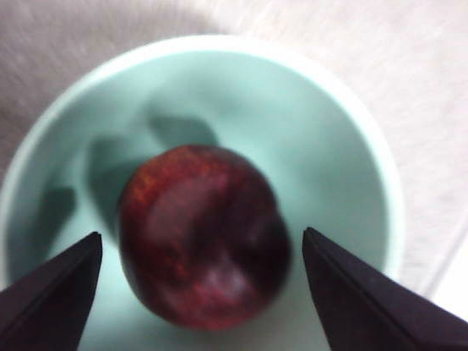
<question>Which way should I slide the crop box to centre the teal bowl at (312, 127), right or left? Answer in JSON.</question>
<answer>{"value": "right"}</answer>
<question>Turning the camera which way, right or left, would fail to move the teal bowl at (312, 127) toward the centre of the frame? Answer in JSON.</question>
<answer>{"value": "left"}</answer>
